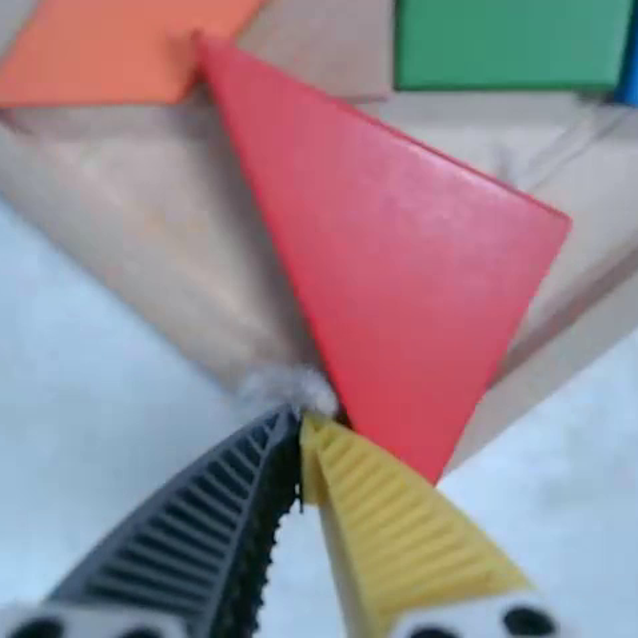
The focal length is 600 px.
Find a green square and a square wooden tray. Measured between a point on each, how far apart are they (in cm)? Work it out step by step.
Green square: pixel (457, 43), depth ≈ 9.1 cm
Square wooden tray: pixel (136, 187), depth ≈ 10.8 cm
Gap in the image plane ≈ 5.7 cm
Depth gap = 10.8 − 9.1 = 1.7 cm
Total distance = √(gap in the image plane² + depth gap²) = √(5.7² + 1.7²) = 5.9 cm
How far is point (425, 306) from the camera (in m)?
0.10
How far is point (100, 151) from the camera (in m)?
0.10
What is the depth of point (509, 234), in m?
0.10
